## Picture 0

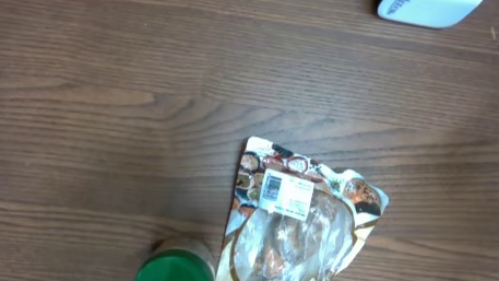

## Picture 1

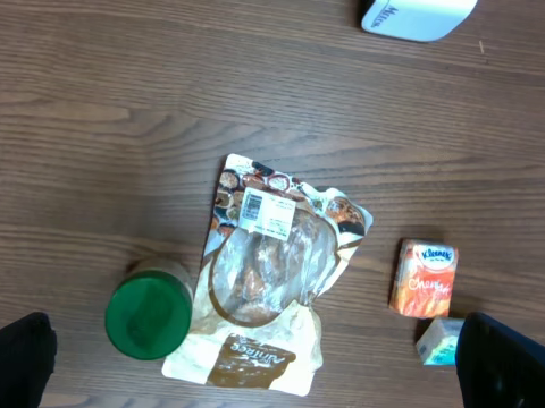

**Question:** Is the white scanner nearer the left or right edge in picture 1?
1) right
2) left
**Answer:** 1

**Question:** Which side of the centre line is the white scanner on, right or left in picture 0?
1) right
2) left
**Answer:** 1

